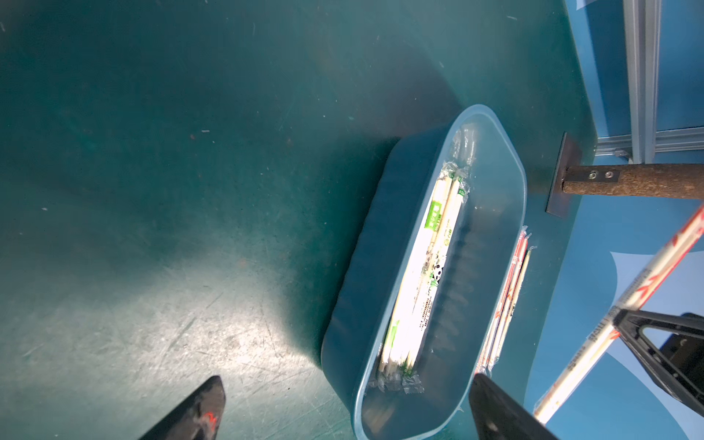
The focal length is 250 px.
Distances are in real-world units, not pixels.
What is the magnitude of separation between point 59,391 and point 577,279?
852 mm

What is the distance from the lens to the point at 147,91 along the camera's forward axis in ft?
0.380

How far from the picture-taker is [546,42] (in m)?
0.353

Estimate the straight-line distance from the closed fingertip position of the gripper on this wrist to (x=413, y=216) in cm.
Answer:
9.0

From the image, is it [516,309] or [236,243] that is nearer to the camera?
[236,243]

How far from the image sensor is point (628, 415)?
1.751 ft

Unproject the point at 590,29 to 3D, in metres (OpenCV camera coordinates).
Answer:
(0.397, -0.305, 0.404)

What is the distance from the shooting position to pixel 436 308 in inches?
11.11

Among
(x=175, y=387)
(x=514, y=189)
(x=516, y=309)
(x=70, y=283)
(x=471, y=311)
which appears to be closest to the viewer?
(x=70, y=283)

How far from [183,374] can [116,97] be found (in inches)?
5.59

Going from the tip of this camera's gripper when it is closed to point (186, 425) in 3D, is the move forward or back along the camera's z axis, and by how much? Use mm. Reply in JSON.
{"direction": "back", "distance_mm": 26}

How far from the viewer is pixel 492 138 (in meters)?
0.195

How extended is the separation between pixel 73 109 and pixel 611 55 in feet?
2.300

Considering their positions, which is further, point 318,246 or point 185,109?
point 318,246

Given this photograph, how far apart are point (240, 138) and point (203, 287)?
0.085m

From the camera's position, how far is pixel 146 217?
4.88 inches

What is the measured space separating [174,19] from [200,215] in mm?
89

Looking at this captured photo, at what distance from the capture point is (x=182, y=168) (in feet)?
0.424

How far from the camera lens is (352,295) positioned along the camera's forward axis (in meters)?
0.183

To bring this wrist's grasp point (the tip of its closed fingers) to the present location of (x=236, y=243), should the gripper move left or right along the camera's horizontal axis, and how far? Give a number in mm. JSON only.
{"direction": "left", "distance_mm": 69}

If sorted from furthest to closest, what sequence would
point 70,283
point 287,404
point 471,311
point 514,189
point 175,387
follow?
point 471,311 > point 514,189 > point 287,404 > point 175,387 > point 70,283

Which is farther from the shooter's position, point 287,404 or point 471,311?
point 471,311

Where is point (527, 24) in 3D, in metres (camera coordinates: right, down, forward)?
(0.226, -0.241, 0.310)

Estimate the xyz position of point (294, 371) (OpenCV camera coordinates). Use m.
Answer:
(-0.043, 0.107, 0.195)

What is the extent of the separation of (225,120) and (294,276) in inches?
4.07

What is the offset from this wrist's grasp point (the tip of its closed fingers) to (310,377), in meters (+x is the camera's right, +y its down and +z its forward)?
(-0.032, 0.066, 0.110)

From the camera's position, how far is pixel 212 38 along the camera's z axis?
0.127 m
